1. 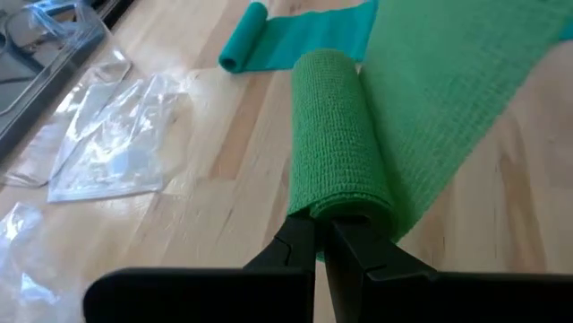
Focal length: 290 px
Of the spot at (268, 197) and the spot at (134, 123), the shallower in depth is the spot at (268, 197).
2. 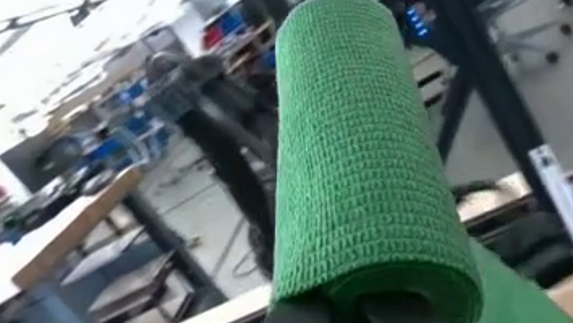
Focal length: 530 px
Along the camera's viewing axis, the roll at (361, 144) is 114 mm out.
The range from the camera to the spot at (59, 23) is 4666 mm.
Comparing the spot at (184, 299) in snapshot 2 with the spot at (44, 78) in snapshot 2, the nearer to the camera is the spot at (184, 299) in snapshot 2.
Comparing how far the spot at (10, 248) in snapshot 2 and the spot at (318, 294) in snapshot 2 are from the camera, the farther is the spot at (10, 248) in snapshot 2.
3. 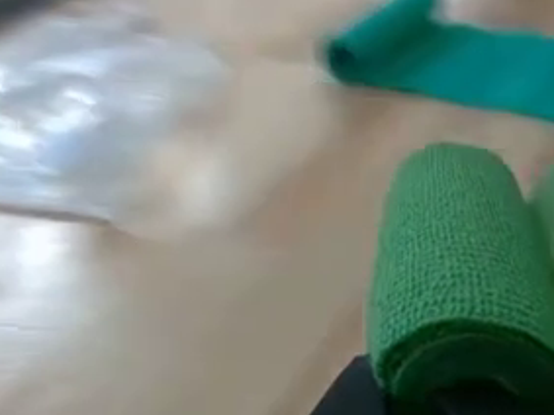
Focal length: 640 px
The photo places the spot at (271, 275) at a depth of 262 mm.
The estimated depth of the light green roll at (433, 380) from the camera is 85 mm.
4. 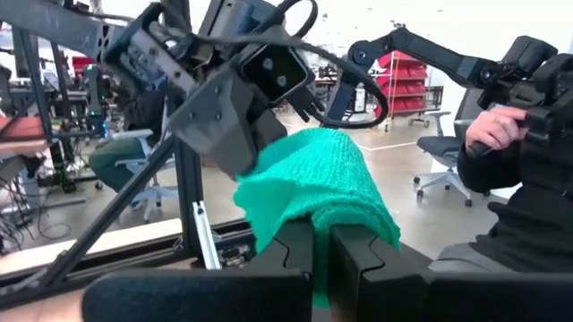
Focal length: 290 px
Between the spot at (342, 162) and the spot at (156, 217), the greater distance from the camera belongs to the spot at (156, 217).
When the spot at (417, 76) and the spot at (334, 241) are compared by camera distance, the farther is the spot at (417, 76).
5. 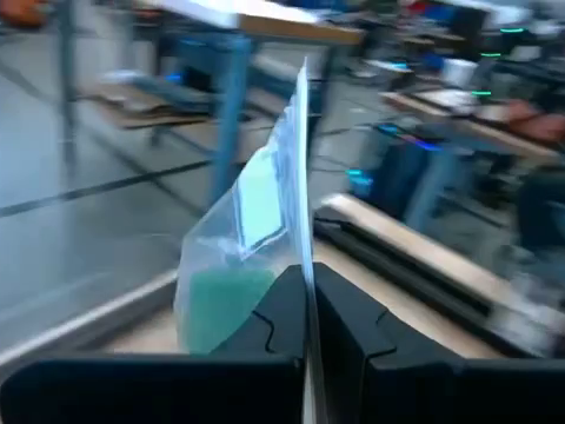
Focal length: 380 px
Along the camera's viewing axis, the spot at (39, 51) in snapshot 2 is 4633 mm out.
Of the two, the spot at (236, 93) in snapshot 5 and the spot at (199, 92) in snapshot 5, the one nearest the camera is the spot at (236, 93) in snapshot 5.
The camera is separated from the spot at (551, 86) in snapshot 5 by 1972 mm.
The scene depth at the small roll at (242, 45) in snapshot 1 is 353 mm.
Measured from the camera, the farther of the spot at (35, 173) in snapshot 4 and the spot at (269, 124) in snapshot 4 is the spot at (35, 173) in snapshot 4.
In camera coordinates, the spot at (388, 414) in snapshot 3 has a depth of 79 mm.
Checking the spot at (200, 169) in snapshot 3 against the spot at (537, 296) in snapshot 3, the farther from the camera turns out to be the spot at (200, 169) in snapshot 3.
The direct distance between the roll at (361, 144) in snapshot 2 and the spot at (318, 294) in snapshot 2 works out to 39 mm.
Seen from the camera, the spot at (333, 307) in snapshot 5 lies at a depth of 77 mm.
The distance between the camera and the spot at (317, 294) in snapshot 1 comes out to 198 mm.
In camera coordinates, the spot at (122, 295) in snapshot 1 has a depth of 35 mm.
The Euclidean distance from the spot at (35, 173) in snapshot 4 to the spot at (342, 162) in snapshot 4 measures 3013 mm.
